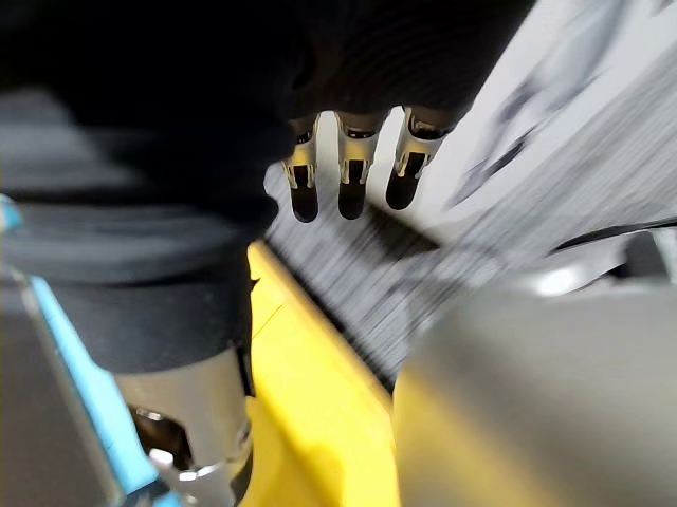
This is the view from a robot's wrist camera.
Between the spot at pixel column 596, row 79 and the spot at pixel column 635, row 444, the greater distance from the camera belongs to the spot at pixel column 596, row 79.
From the look of it, the spot at pixel column 570, row 129 is thirty-eight centimetres from the camera.
The real-world distance between the spot at pixel column 596, row 79 and the spot at pixel column 246, row 279 is approximately forty centimetres.
The spot at pixel column 438, row 485 is more remote from the camera than the spot at pixel column 391, row 39 by twelve centimetres.
The distance between the camera and the spot at pixel column 246, row 279 comes out to seven centimetres.
Measured point to point, the spot at pixel column 391, row 39 and the spot at pixel column 370, row 472 are forty-seven centimetres apart.
The 3D distance between the spot at pixel column 570, row 129 and the spot at pixel column 635, row 444 comes to thirty-eight centimetres.
The camera sees the spot at pixel column 370, row 472 at a depth of forty-one centimetres.
